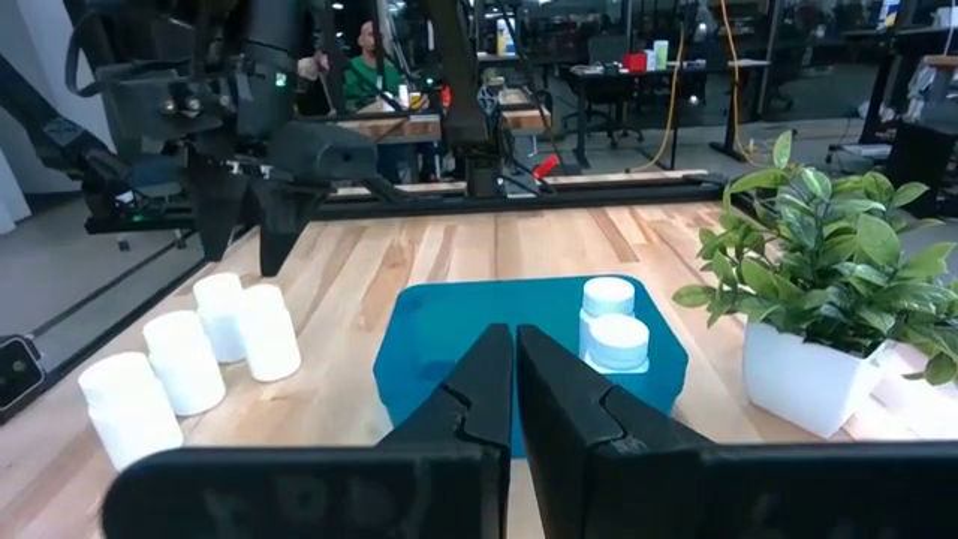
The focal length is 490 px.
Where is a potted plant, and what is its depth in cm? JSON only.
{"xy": [816, 276], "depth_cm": 28.4}
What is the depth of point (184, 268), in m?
0.638
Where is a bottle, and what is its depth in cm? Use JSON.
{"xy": [606, 291], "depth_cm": 35.7}
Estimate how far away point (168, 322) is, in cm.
35.6
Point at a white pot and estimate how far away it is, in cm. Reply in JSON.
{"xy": [810, 382], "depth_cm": 29.4}
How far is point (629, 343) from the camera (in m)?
0.295
